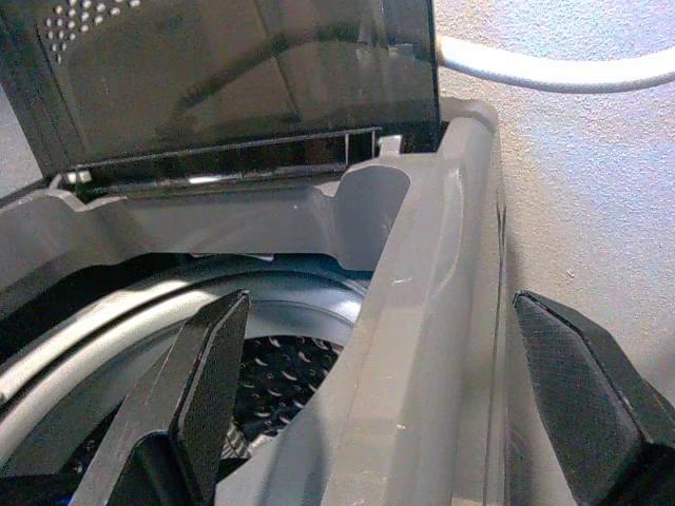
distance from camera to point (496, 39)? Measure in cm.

Roughly 38.2 cm.

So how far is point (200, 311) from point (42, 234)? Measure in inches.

They're about 17.6 in apart.

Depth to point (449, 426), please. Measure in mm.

Maybe 117 mm.

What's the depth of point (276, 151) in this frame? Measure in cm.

It's roughly 33.6 cm from the lens.

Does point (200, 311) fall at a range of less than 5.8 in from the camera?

Yes.

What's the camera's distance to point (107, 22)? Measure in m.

Maybe 0.359 m.

